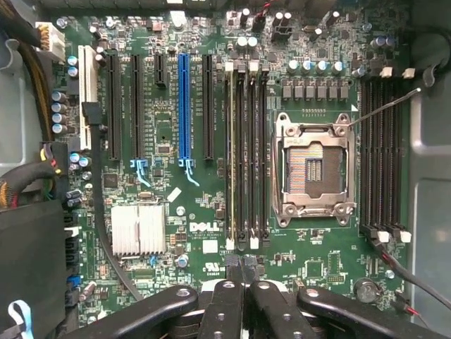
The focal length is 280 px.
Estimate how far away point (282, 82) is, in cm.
24.8
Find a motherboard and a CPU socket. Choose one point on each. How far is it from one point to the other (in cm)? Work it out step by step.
Motherboard: pixel (216, 199), depth ≈ 25.0 cm
CPU socket: pixel (312, 155), depth ≈ 24.9 cm
Gap in the image plane ≈ 9.5 cm
Depth gap = 25.0 − 24.9 = 0.1 cm
Straight-line distance = √(gap in the image plane² + depth gap²) = √(9.5² + 0.1²) = 9.5 cm
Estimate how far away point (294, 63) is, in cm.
24.1
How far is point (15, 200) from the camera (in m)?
0.178
